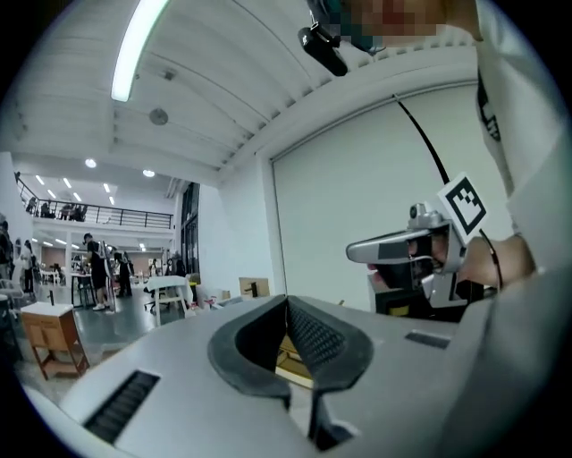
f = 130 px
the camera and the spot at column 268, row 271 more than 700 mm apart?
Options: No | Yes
Yes

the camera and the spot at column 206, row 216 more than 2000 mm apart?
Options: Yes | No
Yes

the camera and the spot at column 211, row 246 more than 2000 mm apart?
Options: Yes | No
Yes

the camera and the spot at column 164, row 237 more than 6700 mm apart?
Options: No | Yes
No

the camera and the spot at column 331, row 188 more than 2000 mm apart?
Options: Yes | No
No

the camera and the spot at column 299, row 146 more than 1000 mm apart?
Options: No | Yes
Yes

